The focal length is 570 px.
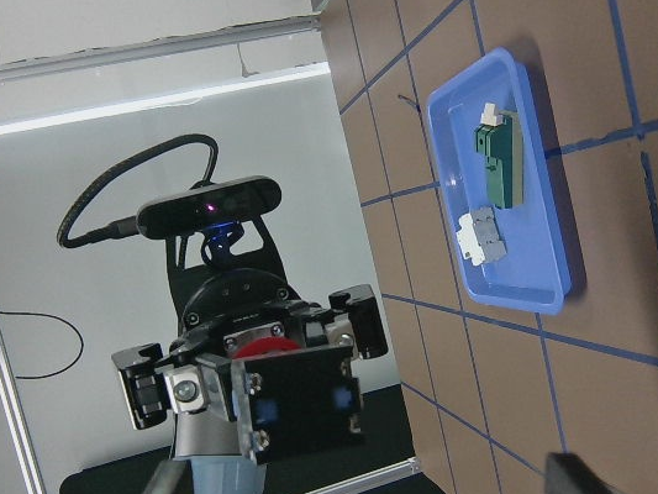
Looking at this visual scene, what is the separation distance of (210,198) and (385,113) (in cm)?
87.8

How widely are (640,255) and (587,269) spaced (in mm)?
90

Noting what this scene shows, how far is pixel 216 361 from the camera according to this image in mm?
213

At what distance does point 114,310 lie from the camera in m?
2.30

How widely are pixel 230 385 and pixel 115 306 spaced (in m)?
2.26

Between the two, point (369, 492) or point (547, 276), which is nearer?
point (547, 276)

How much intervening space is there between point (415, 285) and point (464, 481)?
432 mm

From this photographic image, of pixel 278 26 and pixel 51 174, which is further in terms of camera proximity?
pixel 51 174

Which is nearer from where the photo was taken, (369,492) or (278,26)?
(278,26)

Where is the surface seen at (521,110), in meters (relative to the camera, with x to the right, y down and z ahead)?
(0.224, -0.159, 0.675)

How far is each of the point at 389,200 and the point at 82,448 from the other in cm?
182.7

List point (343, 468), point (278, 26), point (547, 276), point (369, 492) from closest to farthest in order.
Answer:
point (547, 276) < point (278, 26) < point (369, 492) < point (343, 468)

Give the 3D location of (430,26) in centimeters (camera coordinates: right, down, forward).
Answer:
(15.5, -33.8, 89.2)

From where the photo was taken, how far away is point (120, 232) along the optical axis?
1.049 ft

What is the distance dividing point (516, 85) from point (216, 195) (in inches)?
18.65

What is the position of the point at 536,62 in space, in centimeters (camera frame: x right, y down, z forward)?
(24.1, -21.4, 67.5)

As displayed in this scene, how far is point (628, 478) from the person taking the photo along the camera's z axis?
69.1cm

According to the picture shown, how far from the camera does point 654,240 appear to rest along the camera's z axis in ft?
1.85

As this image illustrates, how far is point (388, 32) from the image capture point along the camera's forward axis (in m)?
1.04

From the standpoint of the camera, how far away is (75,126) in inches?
87.77

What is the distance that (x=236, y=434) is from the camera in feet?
1.35

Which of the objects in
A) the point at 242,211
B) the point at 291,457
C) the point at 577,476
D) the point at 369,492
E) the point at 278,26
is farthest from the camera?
the point at 369,492

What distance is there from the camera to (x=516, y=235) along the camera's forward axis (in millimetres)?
802
